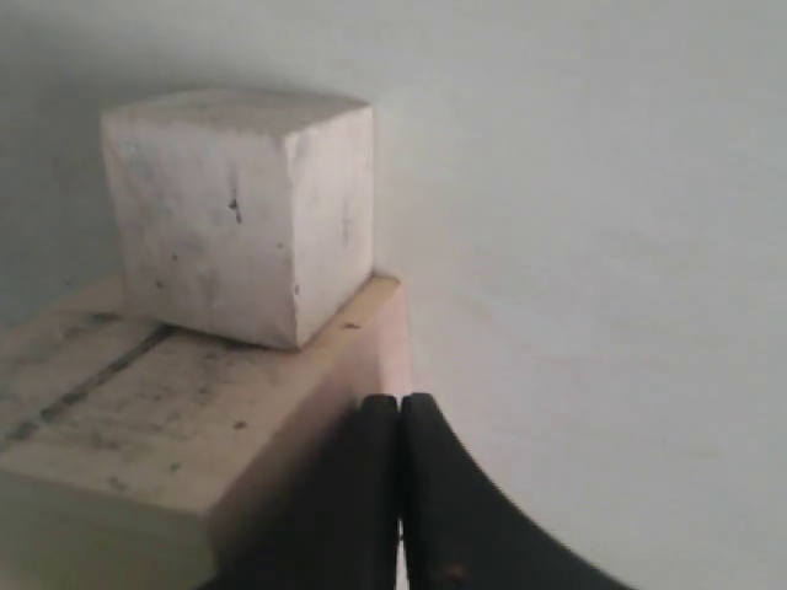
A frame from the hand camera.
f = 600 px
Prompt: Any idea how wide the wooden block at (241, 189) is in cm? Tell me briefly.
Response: 5.3 centimetres

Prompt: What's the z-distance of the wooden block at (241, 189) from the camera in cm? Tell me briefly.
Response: Looks like 10.1 centimetres.

